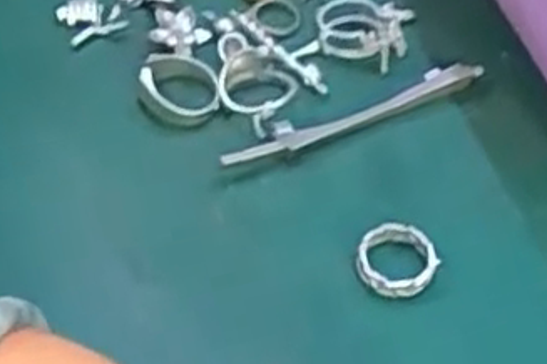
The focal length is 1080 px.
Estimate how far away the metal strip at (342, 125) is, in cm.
37.1
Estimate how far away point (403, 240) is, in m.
0.331
